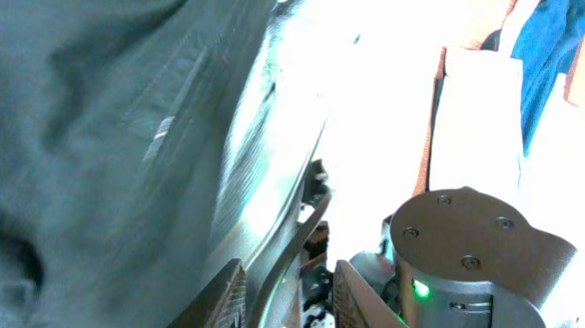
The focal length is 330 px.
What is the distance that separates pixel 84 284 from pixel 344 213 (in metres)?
0.26

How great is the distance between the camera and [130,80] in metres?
0.23

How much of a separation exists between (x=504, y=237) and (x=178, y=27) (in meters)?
0.24

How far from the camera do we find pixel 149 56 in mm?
229

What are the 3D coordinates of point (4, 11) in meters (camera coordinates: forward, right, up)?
(0.183, -0.164, 0.087)

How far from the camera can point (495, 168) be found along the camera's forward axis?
1.699 feet

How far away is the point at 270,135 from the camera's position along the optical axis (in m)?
0.30

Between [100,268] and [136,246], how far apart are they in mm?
28

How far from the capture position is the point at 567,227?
2.305 feet

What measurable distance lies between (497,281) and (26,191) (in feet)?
0.86

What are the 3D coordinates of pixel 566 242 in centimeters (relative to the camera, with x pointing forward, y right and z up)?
(11.9, 10.2, -2.9)

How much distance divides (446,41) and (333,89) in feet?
0.66

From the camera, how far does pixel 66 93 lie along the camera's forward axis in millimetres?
207

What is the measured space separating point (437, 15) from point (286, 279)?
36.8cm

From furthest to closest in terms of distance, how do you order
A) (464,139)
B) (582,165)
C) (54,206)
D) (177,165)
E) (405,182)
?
(582,165) → (464,139) → (405,182) → (177,165) → (54,206)

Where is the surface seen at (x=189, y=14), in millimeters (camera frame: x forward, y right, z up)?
(237, -76, 111)

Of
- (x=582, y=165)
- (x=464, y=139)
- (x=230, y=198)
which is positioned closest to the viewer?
(x=230, y=198)

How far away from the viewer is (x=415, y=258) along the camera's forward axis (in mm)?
129

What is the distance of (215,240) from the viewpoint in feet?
0.95

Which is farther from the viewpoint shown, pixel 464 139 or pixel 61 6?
pixel 464 139

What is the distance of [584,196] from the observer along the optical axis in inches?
28.19

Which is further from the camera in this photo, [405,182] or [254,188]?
[405,182]

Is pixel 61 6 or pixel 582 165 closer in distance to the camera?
pixel 61 6
